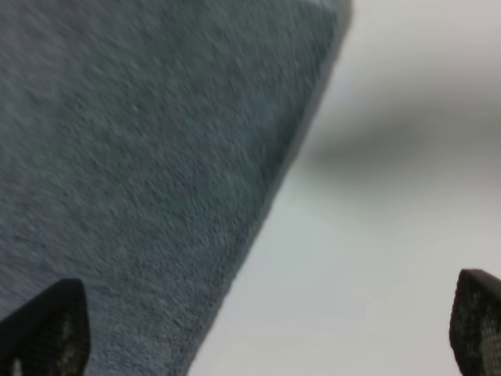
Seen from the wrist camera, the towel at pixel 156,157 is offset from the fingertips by 4.2 centimetres to the left.
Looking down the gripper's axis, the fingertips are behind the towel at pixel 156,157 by 8.5 centimetres.
